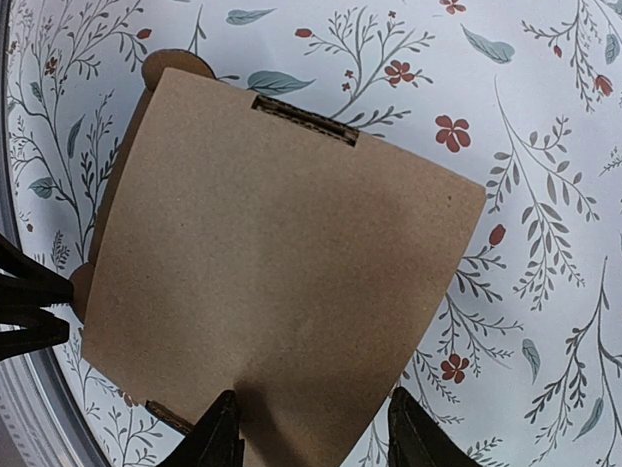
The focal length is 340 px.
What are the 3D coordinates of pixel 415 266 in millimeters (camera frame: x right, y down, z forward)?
(26, 8, 82)

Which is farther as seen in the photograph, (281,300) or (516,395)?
(516,395)

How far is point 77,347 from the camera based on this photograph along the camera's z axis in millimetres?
182

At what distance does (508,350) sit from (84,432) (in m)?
0.307

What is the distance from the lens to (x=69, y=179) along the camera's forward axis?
177 millimetres

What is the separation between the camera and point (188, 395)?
9.6 centimetres

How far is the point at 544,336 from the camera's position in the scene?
0.129 meters

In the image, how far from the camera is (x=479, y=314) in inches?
5.31

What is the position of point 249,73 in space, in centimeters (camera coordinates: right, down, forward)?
(-3.0, -7.7, 15.1)

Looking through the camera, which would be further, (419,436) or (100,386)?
(100,386)

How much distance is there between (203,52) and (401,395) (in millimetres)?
177

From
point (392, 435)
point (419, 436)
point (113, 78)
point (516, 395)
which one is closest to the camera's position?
point (419, 436)

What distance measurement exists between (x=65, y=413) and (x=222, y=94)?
0.911 ft

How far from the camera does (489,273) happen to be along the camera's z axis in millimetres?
134

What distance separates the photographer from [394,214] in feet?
0.269

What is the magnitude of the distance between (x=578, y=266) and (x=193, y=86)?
173mm

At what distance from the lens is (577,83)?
12.0cm

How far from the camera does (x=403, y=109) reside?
0.454 feet

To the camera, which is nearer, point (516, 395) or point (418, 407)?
point (418, 407)

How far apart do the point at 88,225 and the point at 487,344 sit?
0.223 metres

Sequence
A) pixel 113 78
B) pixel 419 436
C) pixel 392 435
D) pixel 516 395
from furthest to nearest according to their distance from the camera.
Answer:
pixel 113 78
pixel 516 395
pixel 392 435
pixel 419 436

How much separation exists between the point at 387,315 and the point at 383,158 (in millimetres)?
39

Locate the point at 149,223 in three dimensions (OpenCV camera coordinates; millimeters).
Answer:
(-49, -3, 95)
